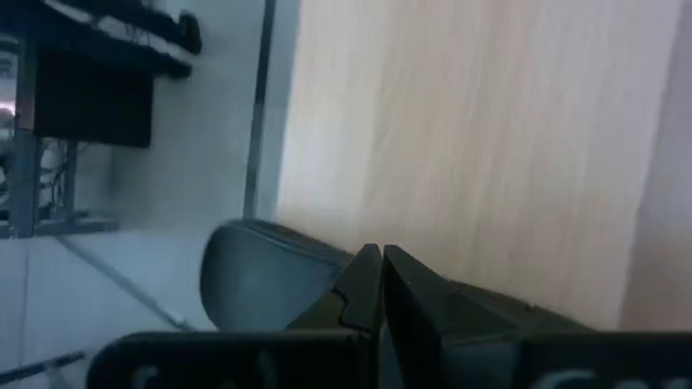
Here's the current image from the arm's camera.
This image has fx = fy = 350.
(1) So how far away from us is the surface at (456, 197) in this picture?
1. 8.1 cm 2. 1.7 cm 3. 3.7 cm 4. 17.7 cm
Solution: 4
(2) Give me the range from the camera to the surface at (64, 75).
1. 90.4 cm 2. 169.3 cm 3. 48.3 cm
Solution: 2
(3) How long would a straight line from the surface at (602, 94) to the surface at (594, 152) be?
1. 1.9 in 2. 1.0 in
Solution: 2
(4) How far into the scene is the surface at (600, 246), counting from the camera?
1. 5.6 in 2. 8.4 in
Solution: 1
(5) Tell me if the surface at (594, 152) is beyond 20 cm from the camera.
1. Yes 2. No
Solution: 2
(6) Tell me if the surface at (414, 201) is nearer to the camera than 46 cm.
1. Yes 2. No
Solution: 1
